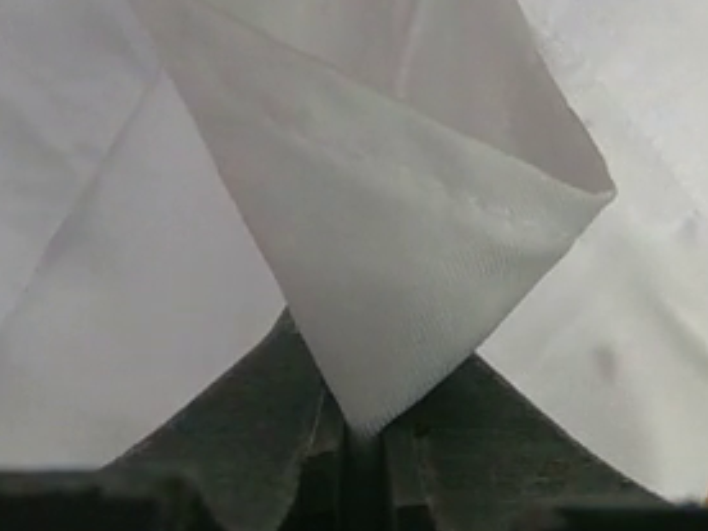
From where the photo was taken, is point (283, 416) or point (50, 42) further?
point (50, 42)

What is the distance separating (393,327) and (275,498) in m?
0.030

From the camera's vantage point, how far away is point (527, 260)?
0.098 metres

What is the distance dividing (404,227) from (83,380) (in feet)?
0.460

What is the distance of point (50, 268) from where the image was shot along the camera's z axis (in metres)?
0.215

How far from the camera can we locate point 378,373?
99 millimetres

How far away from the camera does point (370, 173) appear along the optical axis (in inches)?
3.88

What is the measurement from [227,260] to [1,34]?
0.193ft

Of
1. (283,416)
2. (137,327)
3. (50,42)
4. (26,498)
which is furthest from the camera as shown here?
(137,327)

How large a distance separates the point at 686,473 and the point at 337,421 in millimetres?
138

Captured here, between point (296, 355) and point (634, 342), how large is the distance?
11.4 centimetres

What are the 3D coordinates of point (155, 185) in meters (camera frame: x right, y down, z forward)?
(-0.037, -0.015, 0.209)

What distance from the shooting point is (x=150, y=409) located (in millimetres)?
227

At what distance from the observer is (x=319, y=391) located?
0.095m

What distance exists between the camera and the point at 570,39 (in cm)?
19.4

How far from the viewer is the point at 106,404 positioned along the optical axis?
226 mm

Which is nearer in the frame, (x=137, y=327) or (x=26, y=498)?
(x=26, y=498)

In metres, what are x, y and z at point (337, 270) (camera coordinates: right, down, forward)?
(-0.001, 0.000, 0.099)

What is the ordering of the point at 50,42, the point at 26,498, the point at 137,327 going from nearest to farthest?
the point at 26,498 → the point at 50,42 → the point at 137,327

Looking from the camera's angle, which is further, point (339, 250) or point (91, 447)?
point (91, 447)

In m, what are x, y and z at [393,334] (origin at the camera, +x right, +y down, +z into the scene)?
(0.004, 0.006, 0.099)

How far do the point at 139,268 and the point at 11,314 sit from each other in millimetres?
27

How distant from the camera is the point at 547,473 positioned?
0.079 m
